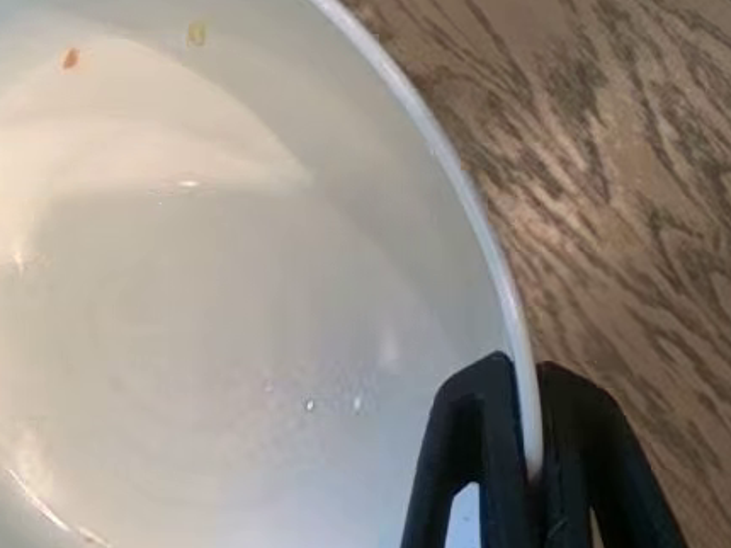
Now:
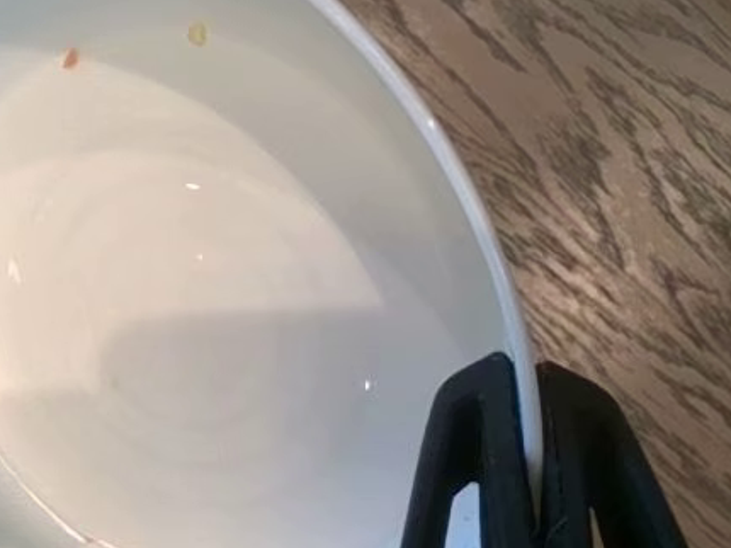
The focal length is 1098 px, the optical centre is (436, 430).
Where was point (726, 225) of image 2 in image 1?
[717, 168]
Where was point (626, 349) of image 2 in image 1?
[603, 286]
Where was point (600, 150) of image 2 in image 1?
[598, 77]
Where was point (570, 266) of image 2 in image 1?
[554, 193]
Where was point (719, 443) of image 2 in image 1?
[686, 389]
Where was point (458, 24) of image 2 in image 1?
out of view
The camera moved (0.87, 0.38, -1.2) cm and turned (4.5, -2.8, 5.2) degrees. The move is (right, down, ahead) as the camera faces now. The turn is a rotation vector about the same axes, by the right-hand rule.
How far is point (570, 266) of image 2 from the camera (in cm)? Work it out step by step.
Match in image 1: (554, 193)
Lens distortion: small
With the camera's turn undone = (554, 193) rotated by (-4.5, 2.8, -5.2) degrees = (589, 269)
Parallax in x = 589 - 570 = 19 px
Pixels from centre = 589 - 436 = 153 px
Depth = (focal length * move right - pixels from centre * move ahead) / parallax = (1098 * 0.87 - 153 * (-1.2)) / 19 = (955.26 - (-183.6)) / 19 = 1138.86 / 19 = 59.9 cm
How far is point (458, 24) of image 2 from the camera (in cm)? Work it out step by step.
Match in image 1: out of view, so can't triangulate
Estimated depth: about 59.7 cm
